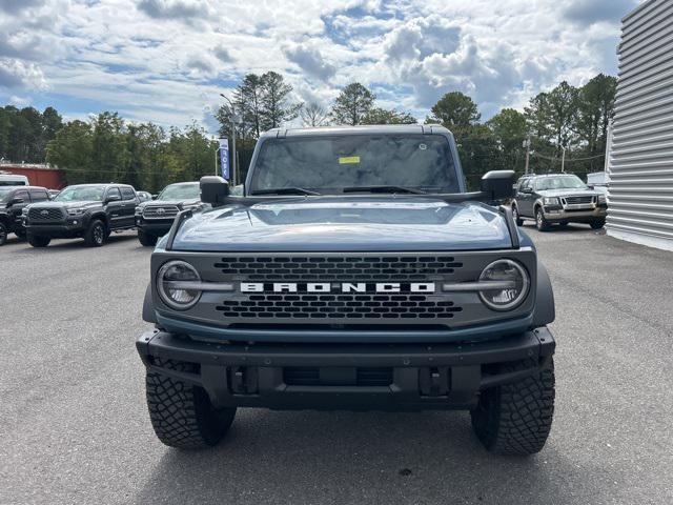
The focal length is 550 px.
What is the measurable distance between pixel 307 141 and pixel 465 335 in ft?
7.70

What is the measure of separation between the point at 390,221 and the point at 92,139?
56.9 meters

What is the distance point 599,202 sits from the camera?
53.3ft

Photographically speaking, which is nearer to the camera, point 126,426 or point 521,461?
point 521,461

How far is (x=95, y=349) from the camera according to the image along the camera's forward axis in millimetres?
5258

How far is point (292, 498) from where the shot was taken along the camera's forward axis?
2660mm

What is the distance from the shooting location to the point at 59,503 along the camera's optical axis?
8.65ft

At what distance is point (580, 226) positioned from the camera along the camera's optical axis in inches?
735

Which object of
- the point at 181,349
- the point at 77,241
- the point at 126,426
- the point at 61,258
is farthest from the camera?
the point at 77,241

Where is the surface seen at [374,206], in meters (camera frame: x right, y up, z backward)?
(0.23, 0.27, -3.26)

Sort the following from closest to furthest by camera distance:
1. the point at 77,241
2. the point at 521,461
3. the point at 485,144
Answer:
the point at 521,461 < the point at 77,241 < the point at 485,144

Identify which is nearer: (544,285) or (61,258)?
(544,285)

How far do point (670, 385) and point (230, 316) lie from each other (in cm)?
346

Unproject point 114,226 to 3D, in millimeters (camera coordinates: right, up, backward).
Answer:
(-6620, 767, -16344)

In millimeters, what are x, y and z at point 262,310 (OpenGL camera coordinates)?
(-334, -263, -2473)

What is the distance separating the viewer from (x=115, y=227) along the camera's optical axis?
16.4 meters

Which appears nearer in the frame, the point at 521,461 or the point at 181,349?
the point at 181,349

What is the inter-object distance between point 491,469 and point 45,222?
14.9 m

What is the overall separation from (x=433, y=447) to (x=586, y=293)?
534cm

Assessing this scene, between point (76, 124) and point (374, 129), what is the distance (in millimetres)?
58933

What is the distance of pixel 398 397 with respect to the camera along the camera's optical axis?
2400 mm

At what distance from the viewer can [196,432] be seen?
295 centimetres

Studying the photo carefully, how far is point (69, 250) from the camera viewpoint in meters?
14.8
